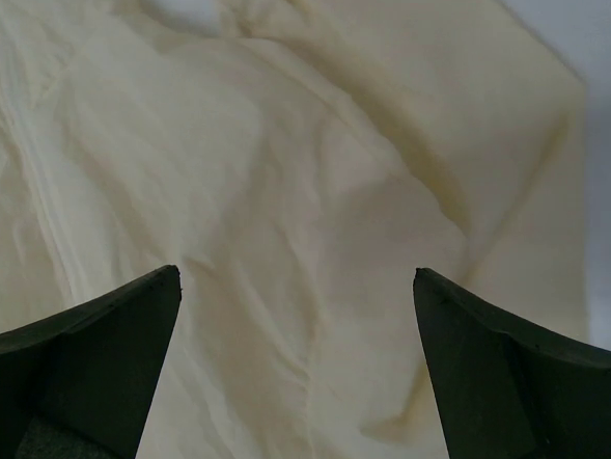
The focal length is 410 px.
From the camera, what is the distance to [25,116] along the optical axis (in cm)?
30.5

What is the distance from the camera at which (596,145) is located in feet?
0.60

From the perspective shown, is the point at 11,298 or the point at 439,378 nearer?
the point at 439,378

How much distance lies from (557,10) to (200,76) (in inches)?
7.48

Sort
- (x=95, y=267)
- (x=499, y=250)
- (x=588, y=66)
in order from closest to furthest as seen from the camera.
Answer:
(x=588, y=66)
(x=499, y=250)
(x=95, y=267)

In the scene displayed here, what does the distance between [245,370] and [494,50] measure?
0.814 feet

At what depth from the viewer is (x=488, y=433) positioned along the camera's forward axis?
87 mm

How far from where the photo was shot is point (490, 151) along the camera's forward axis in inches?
7.68

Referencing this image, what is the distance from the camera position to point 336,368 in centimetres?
26.3

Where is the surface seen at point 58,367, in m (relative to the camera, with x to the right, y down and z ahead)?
(-0.048, 0.027, 0.080)

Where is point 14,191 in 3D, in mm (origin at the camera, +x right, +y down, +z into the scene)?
(-229, -30, 320)

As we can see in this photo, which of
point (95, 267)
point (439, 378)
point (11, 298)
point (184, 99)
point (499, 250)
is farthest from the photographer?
point (11, 298)

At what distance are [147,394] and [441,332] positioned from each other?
0.293 ft

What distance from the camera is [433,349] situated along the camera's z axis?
0.416 feet

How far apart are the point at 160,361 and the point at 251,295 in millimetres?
142

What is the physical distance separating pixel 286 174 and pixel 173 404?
7.85 inches

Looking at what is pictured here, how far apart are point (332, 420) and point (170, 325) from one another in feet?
0.57

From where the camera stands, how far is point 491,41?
0.18 meters

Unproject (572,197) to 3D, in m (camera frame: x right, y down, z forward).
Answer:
(0.128, -0.015, 0.192)

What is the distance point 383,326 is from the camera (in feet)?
0.80

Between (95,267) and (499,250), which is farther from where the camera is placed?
(95,267)

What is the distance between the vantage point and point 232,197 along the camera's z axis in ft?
0.86

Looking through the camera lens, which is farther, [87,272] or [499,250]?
[87,272]
